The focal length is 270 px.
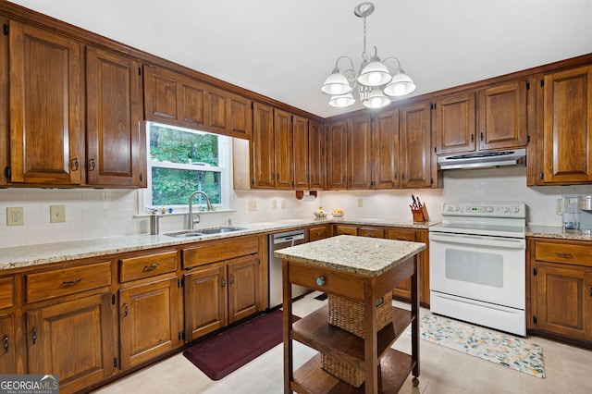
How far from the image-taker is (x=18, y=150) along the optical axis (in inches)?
66.5

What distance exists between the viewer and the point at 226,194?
3.27m

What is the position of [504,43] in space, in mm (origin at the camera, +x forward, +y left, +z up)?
(2102, -1600, 1182)

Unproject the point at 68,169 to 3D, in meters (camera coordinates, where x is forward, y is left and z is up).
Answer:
(1.88, 1.56, 0.19)

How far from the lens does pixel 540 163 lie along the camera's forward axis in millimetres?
2619

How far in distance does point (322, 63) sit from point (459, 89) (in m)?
1.66

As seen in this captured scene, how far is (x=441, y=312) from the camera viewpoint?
284cm

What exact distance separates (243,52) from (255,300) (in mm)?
2288

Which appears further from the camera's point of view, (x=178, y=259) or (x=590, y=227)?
(x=590, y=227)

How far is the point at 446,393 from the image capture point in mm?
1756

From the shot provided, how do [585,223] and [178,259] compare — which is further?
[585,223]

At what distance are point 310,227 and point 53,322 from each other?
244 cm

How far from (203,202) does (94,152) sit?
1199 millimetres

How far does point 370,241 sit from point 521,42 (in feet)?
6.34

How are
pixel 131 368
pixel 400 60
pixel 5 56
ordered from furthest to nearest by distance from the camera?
pixel 400 60
pixel 131 368
pixel 5 56

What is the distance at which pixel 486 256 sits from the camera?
2605 millimetres

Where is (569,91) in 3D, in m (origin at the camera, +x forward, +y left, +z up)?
(2.45, -2.44, 0.95)

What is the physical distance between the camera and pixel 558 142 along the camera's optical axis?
251 centimetres

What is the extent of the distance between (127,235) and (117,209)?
24cm

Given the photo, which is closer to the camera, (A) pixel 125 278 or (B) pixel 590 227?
(A) pixel 125 278

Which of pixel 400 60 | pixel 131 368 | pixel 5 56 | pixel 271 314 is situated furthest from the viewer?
pixel 271 314

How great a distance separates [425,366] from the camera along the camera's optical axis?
2.04m

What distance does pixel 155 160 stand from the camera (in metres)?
2.69
